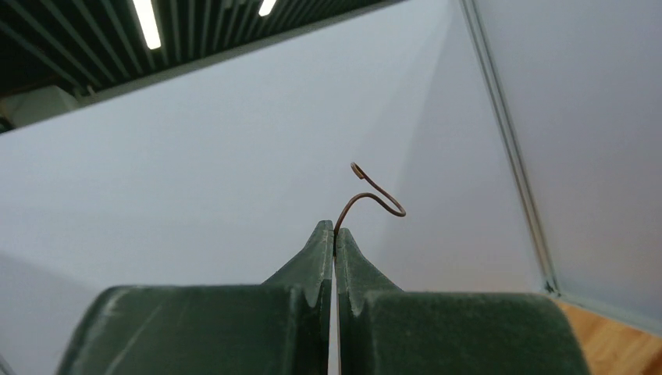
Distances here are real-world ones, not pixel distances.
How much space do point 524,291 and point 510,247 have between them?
16.0 cm

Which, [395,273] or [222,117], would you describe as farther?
[395,273]

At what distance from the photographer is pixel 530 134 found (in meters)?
0.917

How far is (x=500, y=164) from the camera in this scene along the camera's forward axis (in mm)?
971

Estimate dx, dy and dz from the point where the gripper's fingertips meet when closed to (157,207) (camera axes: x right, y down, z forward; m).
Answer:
(-0.336, 0.012, 0.480)

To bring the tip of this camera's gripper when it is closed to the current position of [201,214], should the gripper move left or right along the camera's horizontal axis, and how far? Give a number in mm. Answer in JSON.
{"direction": "left", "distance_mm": 266}

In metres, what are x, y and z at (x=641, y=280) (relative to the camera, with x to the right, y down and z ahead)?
(0.759, 0.222, 0.831)

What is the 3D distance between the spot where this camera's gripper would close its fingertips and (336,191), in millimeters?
623

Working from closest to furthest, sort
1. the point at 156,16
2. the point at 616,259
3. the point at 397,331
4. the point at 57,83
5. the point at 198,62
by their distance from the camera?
1. the point at 397,331
2. the point at 616,259
3. the point at 156,16
4. the point at 57,83
5. the point at 198,62

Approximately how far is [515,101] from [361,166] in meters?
0.481

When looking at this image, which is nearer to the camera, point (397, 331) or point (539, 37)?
point (397, 331)

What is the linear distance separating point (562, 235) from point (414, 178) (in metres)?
0.494

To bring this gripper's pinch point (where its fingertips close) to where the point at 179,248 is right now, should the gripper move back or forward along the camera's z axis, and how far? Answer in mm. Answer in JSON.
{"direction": "forward", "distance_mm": 495}

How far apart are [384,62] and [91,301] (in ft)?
2.542

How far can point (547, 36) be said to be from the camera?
2.548 feet

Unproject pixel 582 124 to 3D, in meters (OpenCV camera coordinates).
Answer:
(0.585, -0.158, 0.793)

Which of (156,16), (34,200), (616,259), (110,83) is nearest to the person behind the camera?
(34,200)

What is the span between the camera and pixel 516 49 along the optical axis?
2.786 feet

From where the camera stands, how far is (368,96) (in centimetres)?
79.5

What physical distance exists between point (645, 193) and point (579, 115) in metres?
0.222

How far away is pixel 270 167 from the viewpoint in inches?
28.04

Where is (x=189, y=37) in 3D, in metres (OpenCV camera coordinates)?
(-1.466, -1.526, 3.317)

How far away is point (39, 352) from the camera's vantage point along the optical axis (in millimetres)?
560

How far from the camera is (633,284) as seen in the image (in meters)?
0.854

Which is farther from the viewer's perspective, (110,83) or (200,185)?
(110,83)

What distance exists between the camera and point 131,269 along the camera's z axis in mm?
612

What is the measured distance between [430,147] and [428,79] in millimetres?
173
